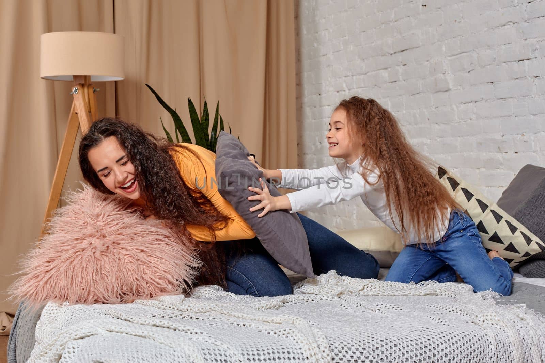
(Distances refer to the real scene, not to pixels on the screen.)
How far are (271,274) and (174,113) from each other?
136cm

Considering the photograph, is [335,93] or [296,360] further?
[335,93]

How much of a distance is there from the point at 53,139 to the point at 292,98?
165cm

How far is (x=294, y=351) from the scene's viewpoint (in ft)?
3.25

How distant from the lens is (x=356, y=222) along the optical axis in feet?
10.6

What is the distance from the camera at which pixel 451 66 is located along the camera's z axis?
2631 millimetres

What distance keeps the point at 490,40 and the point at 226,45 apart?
1.66 meters

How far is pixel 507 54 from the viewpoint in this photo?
236cm

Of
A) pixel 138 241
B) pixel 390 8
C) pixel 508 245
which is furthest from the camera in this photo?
pixel 390 8

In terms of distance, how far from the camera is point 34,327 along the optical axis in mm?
1294

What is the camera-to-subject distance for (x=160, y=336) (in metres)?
0.98

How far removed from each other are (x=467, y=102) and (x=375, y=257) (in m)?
1.05

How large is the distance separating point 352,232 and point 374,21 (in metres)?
1.53

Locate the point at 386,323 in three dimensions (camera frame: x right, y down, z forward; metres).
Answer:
(0.27, 0.34, 1.14)

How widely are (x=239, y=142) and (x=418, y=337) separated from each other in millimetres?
861

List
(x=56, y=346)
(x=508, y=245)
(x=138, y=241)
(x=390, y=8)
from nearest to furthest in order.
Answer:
(x=56, y=346) < (x=138, y=241) < (x=508, y=245) < (x=390, y=8)

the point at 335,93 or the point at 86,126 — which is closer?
the point at 86,126

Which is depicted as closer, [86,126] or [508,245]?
[508,245]

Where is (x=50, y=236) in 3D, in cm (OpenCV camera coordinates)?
(-66, 16, 144)

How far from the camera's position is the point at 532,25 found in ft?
7.40

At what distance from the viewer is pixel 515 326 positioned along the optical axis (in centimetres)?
118

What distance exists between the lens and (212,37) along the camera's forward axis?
10.7 feet

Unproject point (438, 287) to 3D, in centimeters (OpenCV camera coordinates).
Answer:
(51, 33, 149)
